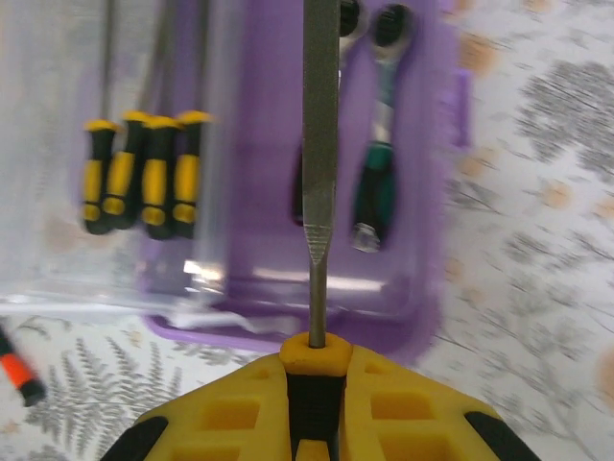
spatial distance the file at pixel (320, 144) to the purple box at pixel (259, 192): 0.181 meters
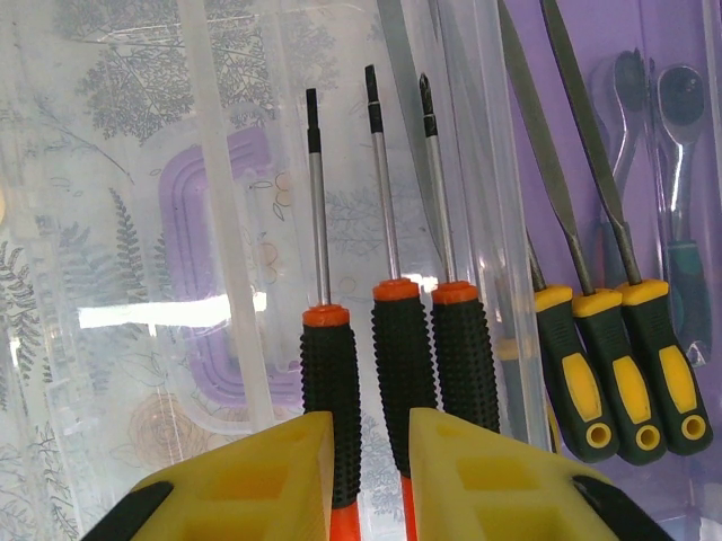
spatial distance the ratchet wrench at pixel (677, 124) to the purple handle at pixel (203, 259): 0.242 meters
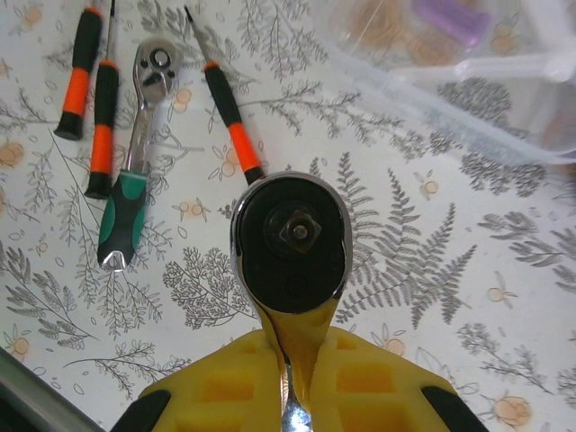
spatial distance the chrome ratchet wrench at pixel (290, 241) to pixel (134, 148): 0.184 meters
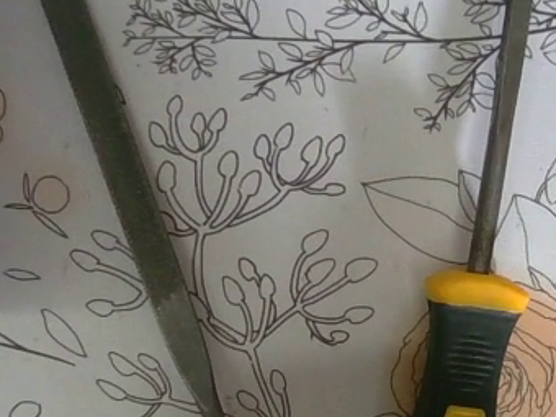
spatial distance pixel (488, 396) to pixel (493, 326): 0.013 meters
